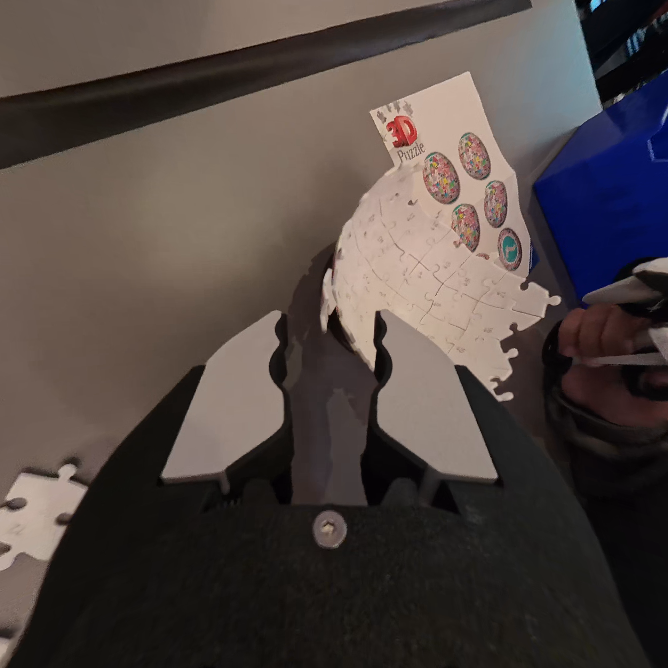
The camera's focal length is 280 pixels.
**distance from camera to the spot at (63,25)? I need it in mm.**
126 millimeters.

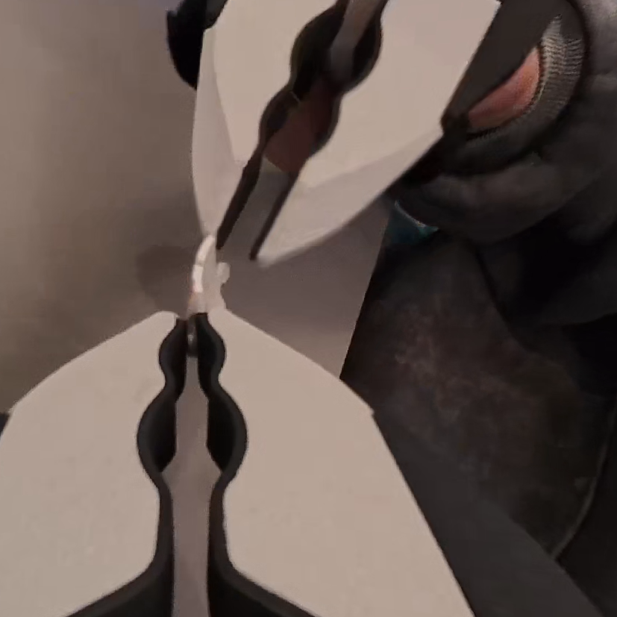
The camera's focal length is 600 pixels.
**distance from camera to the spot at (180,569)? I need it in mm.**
178 millimeters.

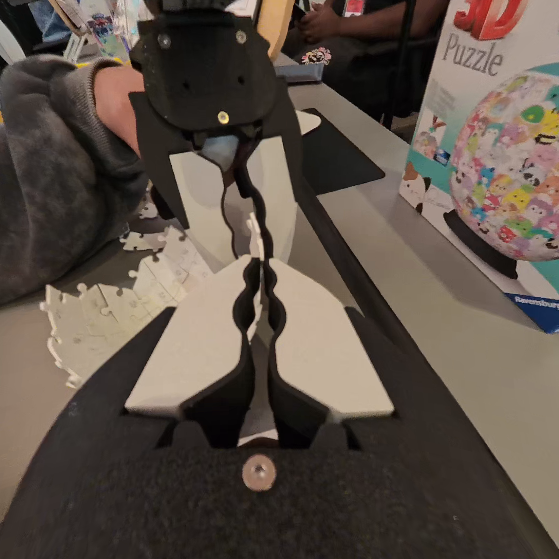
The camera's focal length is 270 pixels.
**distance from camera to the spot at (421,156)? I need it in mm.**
273 millimeters.

